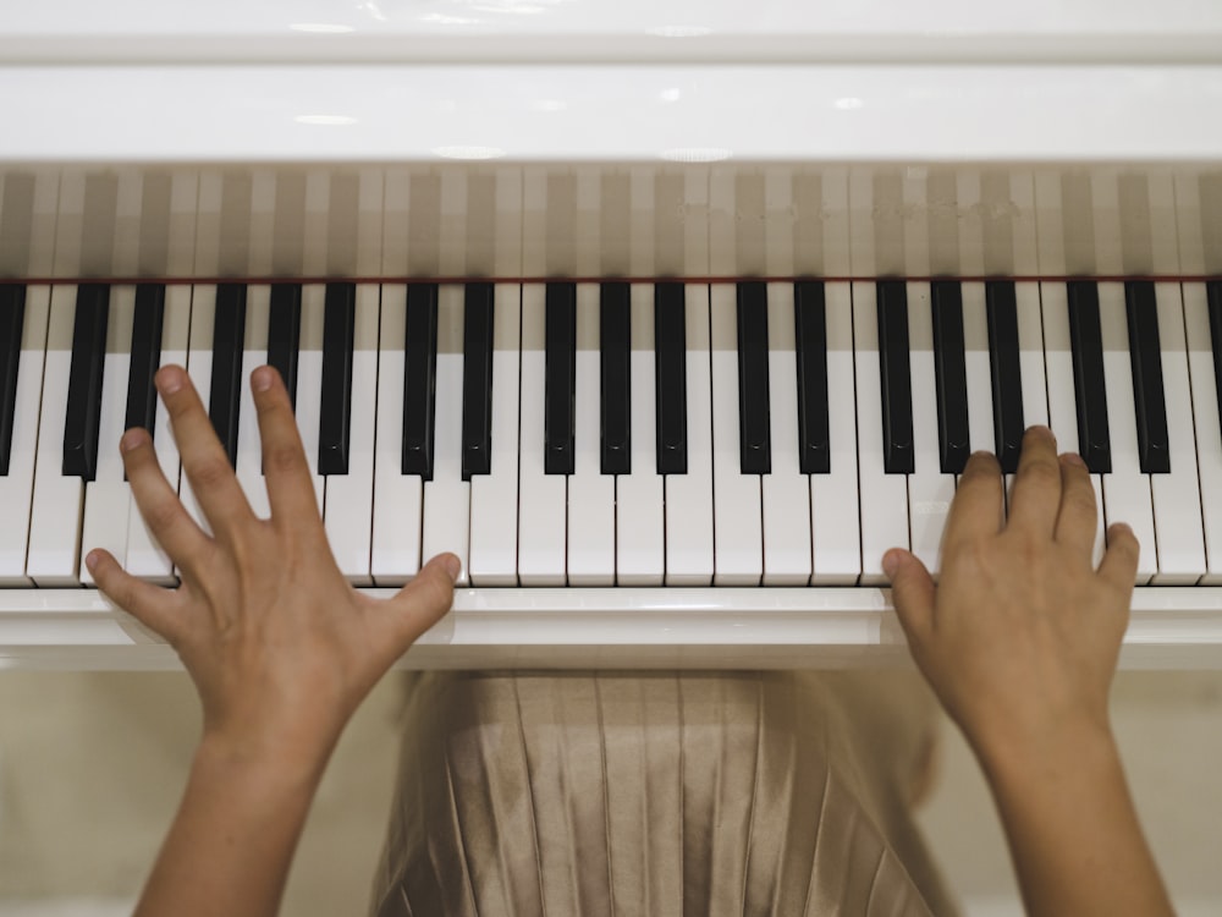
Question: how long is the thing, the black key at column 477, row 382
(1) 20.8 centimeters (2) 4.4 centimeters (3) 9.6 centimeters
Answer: 3

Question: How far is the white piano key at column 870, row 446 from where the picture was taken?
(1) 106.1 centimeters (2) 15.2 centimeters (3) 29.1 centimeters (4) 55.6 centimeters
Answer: 4

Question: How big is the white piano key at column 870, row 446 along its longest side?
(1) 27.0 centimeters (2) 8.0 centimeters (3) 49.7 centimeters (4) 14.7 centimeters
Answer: 4

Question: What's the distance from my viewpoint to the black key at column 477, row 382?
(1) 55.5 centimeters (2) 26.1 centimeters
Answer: 1

